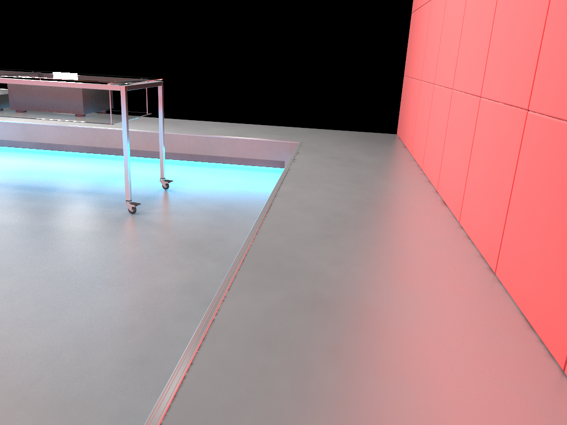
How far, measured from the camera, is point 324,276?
4.73ft

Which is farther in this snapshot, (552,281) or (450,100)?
(450,100)

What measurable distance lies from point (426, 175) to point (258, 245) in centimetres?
149

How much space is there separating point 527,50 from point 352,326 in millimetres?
934

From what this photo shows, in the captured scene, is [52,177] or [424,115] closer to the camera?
[424,115]

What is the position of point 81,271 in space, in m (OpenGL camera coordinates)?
(-0.80, -0.24, -1.96)

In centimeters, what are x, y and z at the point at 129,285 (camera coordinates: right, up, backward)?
(-58, -28, -186)

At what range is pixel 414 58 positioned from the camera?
3.66 metres

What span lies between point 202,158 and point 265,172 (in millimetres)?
592

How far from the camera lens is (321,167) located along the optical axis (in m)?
2.87

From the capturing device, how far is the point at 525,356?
43.2 inches

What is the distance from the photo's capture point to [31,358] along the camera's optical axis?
1402 mm

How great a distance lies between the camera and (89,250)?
2.16m

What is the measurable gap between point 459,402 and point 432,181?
180 centimetres

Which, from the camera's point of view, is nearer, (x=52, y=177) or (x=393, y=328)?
(x=393, y=328)

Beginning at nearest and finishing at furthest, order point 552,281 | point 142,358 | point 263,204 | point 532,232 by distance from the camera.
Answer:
point 552,281
point 532,232
point 142,358
point 263,204

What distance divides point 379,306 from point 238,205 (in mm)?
1749

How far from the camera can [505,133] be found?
1532mm

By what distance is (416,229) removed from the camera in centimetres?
189

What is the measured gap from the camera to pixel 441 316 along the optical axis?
1.25 m

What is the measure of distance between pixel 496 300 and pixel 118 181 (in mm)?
2620

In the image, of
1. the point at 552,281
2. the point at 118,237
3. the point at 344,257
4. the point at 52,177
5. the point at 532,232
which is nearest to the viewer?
the point at 552,281

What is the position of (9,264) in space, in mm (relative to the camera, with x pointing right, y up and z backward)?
(-1104, -211, -1980)
